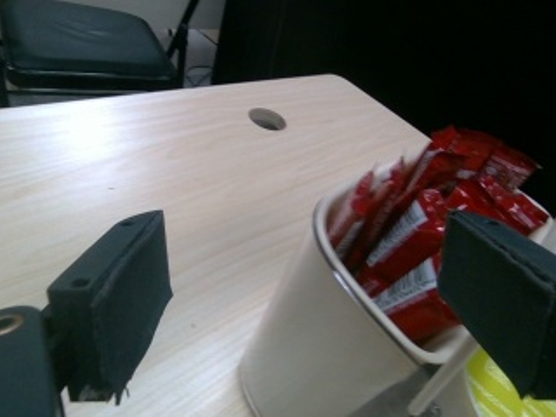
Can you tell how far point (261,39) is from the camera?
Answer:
roughly 1.325 meters
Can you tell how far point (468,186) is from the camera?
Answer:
roughly 0.185 meters
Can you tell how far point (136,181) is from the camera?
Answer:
roughly 0.321 meters
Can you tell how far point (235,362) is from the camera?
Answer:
roughly 0.239 meters
